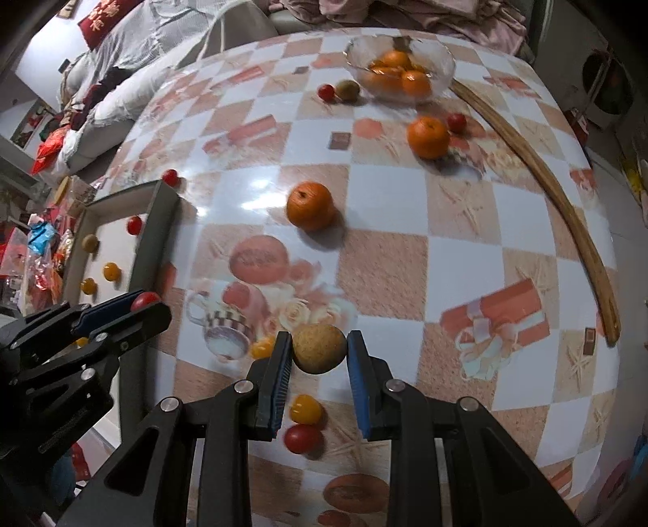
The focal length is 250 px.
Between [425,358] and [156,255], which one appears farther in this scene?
[156,255]

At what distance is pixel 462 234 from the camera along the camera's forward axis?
0.548 ft

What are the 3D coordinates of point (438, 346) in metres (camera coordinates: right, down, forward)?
(0.083, 0.048, 0.152)

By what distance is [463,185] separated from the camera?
0.176 meters

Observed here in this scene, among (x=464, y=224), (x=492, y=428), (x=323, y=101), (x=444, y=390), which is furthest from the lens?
(x=323, y=101)

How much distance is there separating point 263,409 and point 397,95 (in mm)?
280

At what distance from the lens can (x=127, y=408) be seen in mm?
157

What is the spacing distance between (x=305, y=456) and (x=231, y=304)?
132mm

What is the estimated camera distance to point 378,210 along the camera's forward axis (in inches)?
7.31

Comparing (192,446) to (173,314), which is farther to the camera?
(173,314)

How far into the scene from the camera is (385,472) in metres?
0.134

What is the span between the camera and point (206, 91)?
29.9 centimetres

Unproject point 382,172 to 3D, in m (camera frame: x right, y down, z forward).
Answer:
(0.054, -0.088, 0.193)

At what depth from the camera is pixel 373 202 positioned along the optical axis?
0.188 meters

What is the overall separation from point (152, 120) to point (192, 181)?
271mm

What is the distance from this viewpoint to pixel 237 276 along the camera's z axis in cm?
19.6

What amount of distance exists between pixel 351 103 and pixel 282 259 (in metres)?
0.188

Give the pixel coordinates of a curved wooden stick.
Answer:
[567, 211]
